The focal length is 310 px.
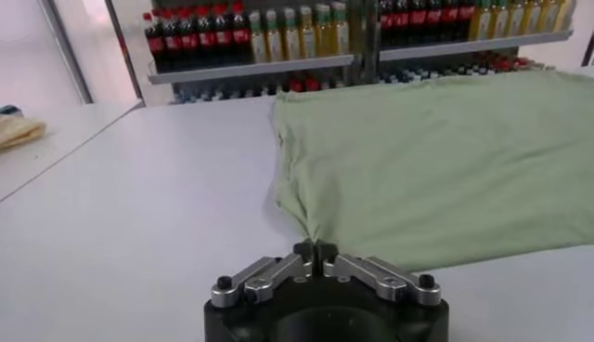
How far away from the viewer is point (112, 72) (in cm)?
198.7

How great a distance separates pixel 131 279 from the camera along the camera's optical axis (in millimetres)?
288

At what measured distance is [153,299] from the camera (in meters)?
0.266

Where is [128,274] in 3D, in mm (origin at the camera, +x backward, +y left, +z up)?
(-294, 163, -95)

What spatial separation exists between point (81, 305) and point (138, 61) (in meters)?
1.261

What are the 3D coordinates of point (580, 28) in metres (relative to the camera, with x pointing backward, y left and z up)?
(-1.441, -1.340, 0.696)

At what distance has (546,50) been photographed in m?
1.465

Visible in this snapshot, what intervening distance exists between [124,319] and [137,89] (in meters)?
1.271

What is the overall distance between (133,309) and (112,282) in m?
0.047

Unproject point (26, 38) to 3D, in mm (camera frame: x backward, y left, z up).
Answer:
(-1771, 1577, 798)

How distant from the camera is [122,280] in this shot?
288 mm

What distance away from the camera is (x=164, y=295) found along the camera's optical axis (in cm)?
26.9

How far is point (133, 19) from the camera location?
1248 mm

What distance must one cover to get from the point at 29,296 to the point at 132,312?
111 mm

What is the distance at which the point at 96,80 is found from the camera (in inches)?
78.80

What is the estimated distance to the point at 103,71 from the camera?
198.1 cm
